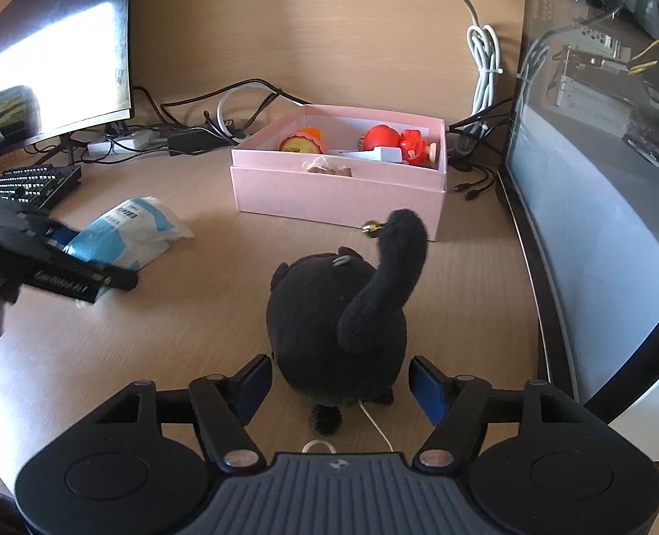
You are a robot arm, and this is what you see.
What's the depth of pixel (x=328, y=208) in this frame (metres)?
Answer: 0.307 metres
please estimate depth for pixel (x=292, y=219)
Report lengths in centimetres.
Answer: 32.8 centimetres
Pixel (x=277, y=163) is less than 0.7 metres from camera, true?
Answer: Yes
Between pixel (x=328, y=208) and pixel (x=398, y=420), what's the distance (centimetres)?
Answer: 19.9 centimetres
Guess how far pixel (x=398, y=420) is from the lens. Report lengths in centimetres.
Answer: 17.0 centimetres
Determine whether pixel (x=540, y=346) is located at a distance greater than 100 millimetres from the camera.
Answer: Yes
